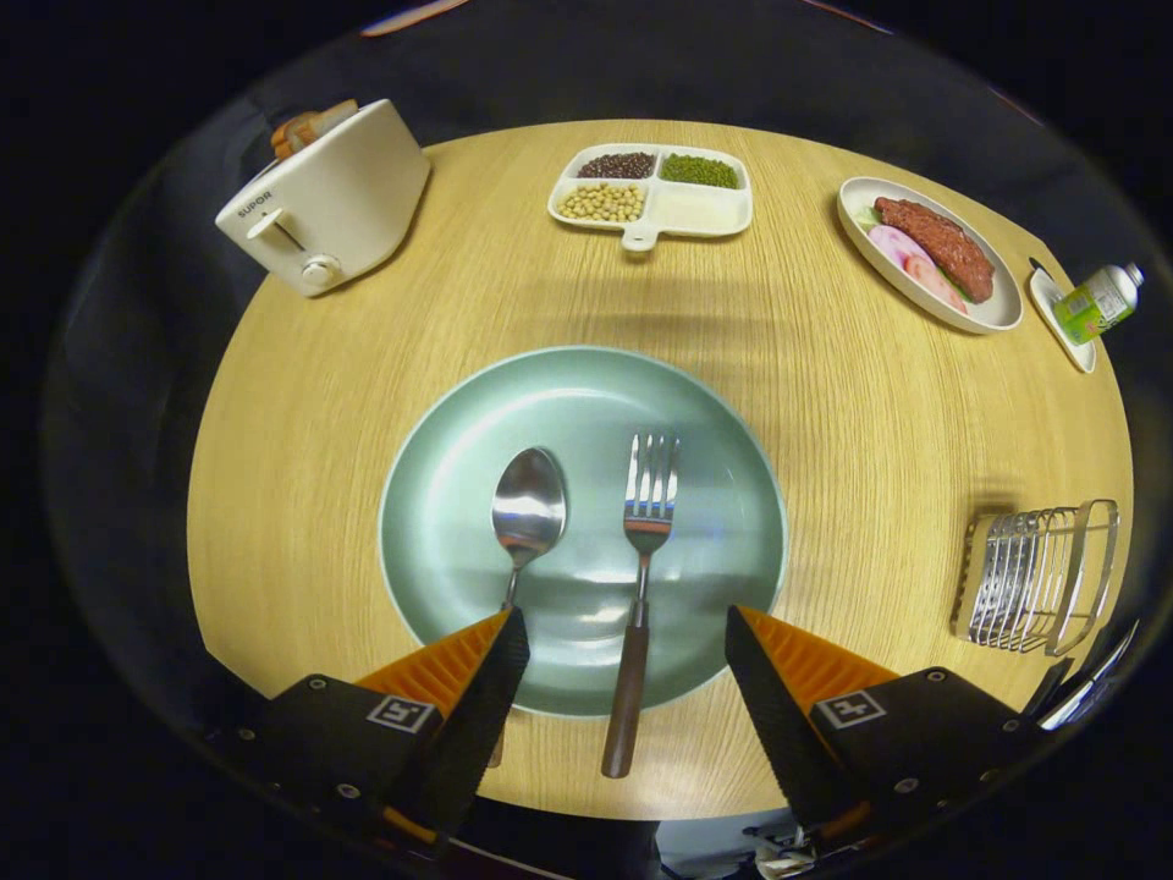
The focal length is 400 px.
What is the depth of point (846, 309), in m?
0.23
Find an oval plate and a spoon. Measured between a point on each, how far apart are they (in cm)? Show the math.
Oval plate: pixel (931, 252), depth ≈ 22.4 cm
Spoon: pixel (528, 509), depth ≈ 19.8 cm
Difference in the image plane ≈ 39.2 cm
Depth difference = 22.4 - 19.8 = 2.6 cm
Straight-line distance = √(difference in the image plane² + depth difference²) = √(39.2² + 2.6²) = 39.3 cm
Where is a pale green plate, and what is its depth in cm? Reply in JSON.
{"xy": [445, 490], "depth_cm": 20.5}
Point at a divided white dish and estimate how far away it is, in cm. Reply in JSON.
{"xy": [651, 196], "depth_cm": 24.8}
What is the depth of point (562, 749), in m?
0.18
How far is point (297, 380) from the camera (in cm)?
23.9
